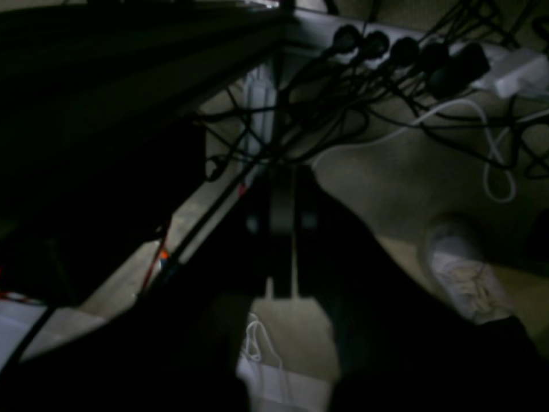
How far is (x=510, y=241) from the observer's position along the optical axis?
669 millimetres

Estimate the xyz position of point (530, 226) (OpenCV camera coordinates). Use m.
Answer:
(0.549, 0.044, 0.641)

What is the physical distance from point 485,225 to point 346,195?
1.021ft

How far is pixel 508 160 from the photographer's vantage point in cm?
59.1

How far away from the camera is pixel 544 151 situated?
22.30 inches

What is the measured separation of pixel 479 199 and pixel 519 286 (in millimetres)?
260

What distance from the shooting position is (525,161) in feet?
1.92

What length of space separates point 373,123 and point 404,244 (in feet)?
1.00

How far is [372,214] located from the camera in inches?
28.51

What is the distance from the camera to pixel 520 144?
1.876 ft

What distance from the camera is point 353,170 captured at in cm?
68.2

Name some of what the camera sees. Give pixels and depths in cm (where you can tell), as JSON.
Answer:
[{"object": "white shoe", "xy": [466, 280], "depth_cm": 61.0}, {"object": "power strip", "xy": [393, 36]}]

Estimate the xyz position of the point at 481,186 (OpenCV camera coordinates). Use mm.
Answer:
(433, -41, 631)

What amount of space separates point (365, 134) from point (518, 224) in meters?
0.39

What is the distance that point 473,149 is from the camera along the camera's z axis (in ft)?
1.96
